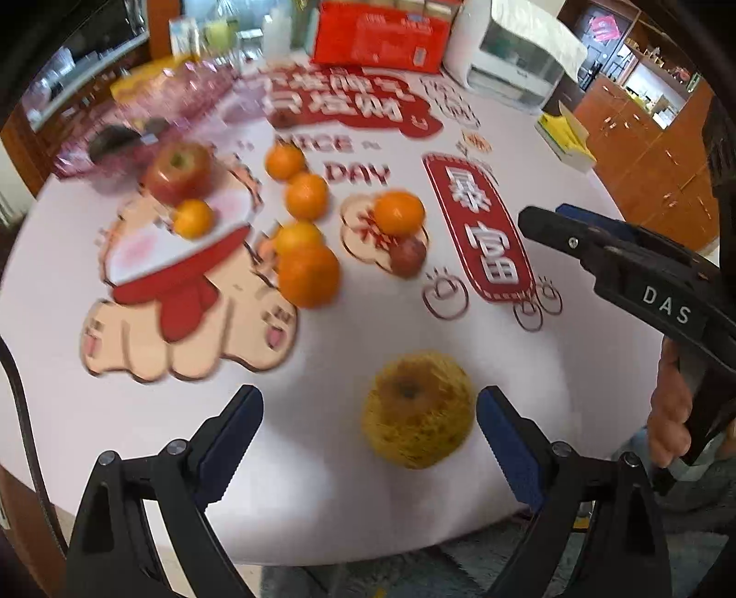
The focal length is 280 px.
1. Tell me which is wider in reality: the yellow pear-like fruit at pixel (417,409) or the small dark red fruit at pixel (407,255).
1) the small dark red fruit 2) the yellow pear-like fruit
2
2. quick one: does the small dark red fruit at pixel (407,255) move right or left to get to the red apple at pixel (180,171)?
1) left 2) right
1
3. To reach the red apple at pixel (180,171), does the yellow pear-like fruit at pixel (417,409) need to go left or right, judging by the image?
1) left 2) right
1
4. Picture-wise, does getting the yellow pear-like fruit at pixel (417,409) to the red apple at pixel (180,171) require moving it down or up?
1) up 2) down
1
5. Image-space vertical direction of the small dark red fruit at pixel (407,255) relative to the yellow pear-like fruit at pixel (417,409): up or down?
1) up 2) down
1
